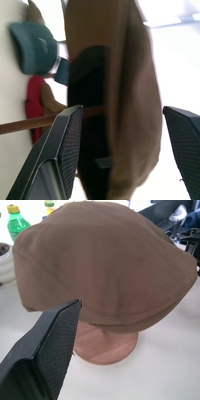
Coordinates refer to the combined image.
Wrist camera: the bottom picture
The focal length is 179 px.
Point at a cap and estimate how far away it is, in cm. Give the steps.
Location: (104, 260)
Opposite edges: (15, 241), (190, 287)
Apparent size = √((190 − 15)² + (287 − 241)²) = 181 px
Real size ≈ 21.2 cm
Depth = focal length × real size / apparent size = 179 × 21.2 / 181 = 21.0 cm
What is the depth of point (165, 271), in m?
0.20
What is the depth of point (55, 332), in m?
0.07
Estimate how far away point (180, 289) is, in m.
0.19
